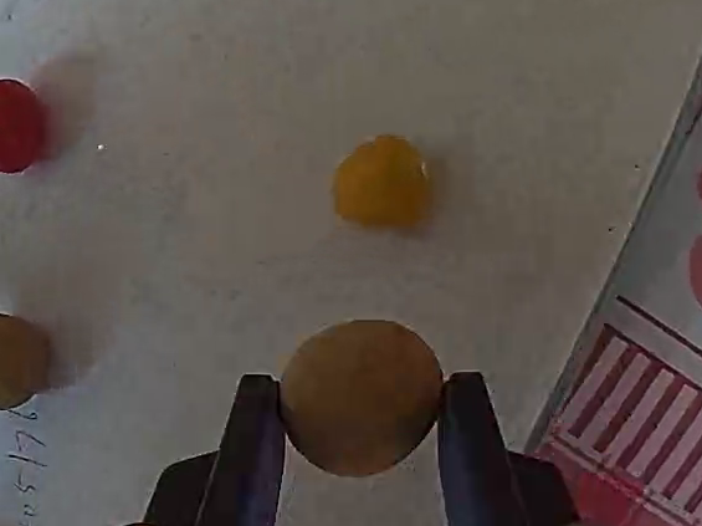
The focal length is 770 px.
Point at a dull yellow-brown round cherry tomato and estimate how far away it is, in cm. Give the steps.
Location: (360, 398)
Opposite edges: (280, 399), (439, 399)
Span in the image = 439 − 280 = 159 px
Physical span ≈ 2.4 cm
Distance = focal length × physical span ÷ span in the image = 770 × 2.4 ÷ 159 = 11.6 cm
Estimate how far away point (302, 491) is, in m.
0.168
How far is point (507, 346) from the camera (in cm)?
16.1
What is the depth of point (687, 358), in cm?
15.4
